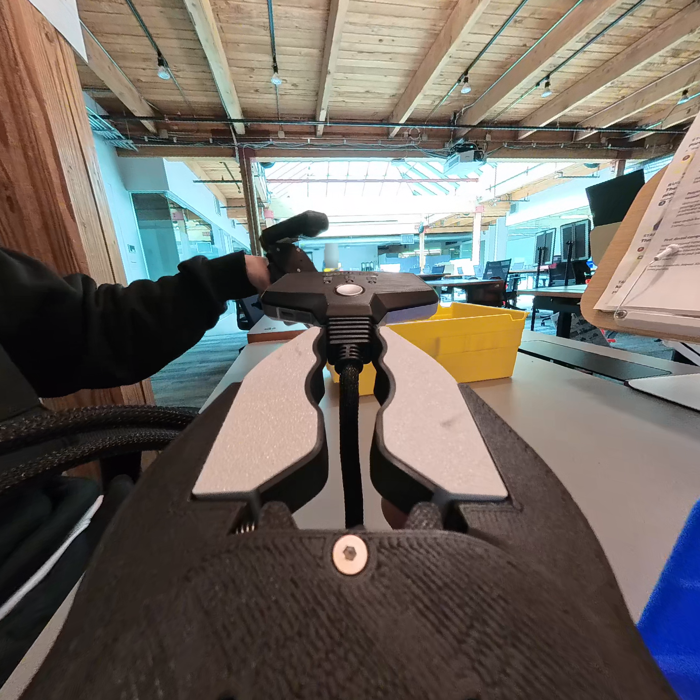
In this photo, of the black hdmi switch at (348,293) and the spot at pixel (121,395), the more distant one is the spot at pixel (121,395).
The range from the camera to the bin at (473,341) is 42.3 centimetres.
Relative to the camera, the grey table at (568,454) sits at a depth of 26.7 centimetres.
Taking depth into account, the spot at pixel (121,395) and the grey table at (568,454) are 93.4 centimetres apart.
